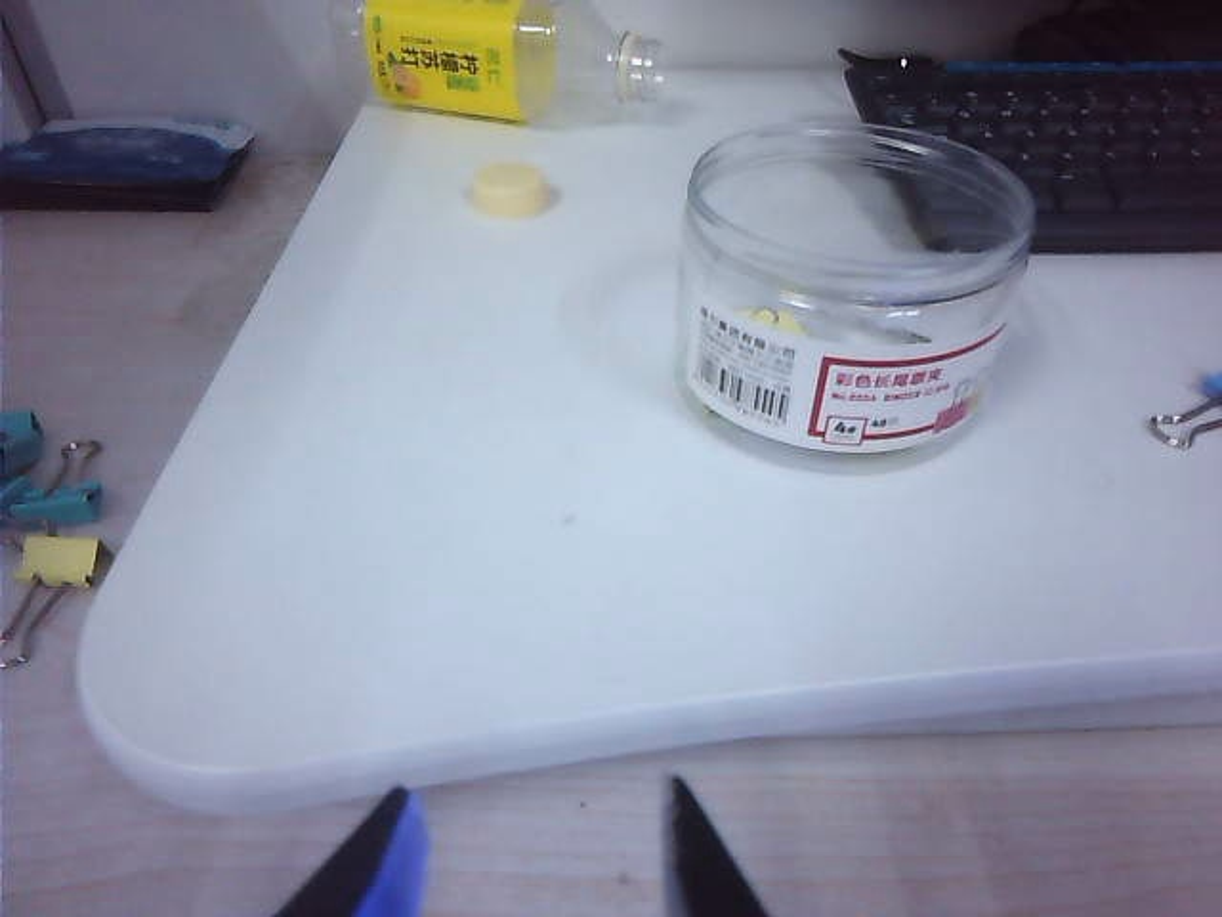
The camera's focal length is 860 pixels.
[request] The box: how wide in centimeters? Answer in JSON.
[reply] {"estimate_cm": 9.0}
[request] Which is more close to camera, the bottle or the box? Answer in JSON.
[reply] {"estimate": "box"}
